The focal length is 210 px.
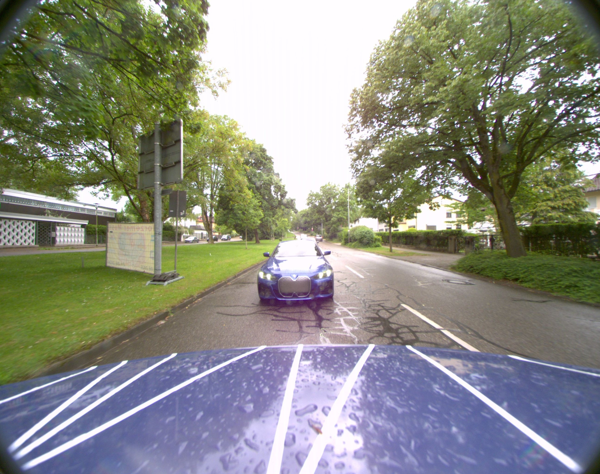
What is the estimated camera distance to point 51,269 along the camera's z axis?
8.34 metres

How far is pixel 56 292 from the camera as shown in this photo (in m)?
5.50

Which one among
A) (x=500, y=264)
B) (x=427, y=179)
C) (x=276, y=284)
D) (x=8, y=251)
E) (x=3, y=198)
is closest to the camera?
(x=276, y=284)

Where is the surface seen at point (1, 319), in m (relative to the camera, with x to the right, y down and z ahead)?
(-5.48, 1.46, 3.86)

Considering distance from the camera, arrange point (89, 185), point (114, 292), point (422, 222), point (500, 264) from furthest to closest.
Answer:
1. point (422, 222)
2. point (89, 185)
3. point (500, 264)
4. point (114, 292)

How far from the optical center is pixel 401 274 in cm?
913

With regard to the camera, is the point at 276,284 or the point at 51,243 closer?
the point at 276,284

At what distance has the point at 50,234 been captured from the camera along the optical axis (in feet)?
85.7

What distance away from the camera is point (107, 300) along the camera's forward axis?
504cm

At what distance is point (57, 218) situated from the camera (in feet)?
75.1

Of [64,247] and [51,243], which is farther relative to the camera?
[51,243]

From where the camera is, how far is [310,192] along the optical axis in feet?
172

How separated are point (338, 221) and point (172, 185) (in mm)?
38263

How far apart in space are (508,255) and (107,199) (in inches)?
1138

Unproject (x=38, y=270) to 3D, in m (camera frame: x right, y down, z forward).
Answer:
(-9.92, 1.18, 7.95)

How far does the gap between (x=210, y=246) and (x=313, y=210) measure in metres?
27.8

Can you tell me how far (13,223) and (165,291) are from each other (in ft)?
86.9

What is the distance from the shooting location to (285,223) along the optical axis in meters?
61.1

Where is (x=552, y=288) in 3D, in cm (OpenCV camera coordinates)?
(701, 138, 588)

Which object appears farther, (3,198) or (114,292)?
(3,198)

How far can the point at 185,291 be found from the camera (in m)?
6.09

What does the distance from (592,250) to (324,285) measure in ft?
39.4

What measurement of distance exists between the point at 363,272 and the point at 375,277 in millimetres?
1115
